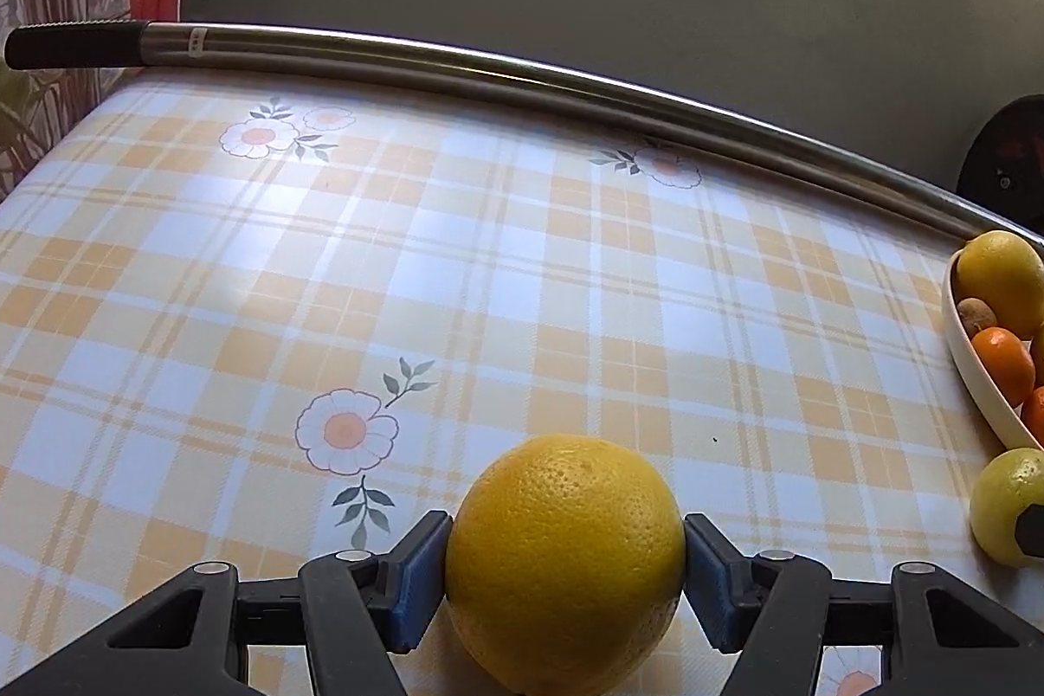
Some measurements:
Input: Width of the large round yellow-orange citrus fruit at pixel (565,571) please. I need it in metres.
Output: I'd estimate 0.048 metres.
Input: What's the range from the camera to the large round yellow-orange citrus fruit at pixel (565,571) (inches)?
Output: I'd estimate 4.5 inches.
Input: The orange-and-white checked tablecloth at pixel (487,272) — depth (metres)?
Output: Somewhere near 0.248 metres.
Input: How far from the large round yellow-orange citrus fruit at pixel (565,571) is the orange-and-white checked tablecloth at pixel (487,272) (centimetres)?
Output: About 15.6 centimetres.
